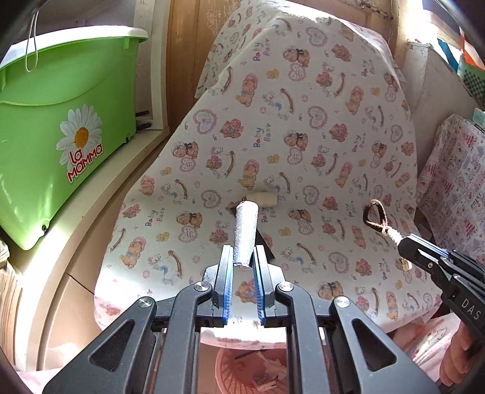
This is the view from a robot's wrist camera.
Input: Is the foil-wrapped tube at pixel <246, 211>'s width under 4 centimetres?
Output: yes
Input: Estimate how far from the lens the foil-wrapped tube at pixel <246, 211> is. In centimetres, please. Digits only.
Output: 13.9
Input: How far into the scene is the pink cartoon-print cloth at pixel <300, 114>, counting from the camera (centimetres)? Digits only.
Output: 24.2
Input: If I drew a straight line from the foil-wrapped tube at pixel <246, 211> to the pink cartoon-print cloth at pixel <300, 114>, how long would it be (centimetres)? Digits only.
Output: 19.0
